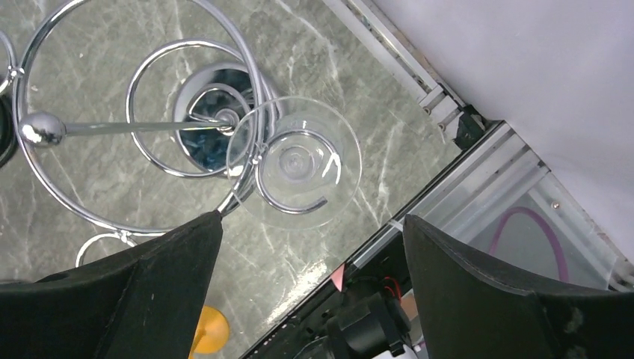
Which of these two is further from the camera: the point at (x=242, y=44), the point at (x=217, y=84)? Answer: Farther: the point at (x=217, y=84)
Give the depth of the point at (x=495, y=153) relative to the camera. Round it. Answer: I'd say 43 cm.
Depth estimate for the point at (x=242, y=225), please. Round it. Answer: I'd say 44 cm.
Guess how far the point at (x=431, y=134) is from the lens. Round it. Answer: It's 42 cm away.
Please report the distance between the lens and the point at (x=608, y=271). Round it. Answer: 45 cm.
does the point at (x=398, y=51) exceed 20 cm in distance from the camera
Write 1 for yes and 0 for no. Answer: 1
